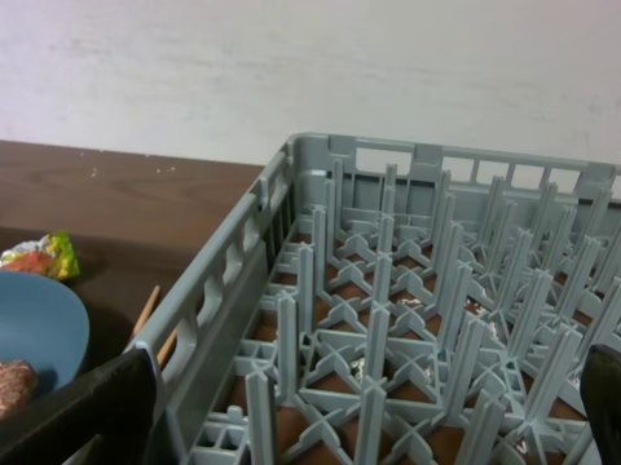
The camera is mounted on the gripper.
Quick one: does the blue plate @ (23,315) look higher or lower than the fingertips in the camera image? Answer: higher
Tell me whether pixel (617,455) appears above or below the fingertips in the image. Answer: below
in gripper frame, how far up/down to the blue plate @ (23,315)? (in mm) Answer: 102 down
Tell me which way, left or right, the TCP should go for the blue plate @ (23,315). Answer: left
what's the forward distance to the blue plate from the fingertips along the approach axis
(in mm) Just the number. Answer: 163
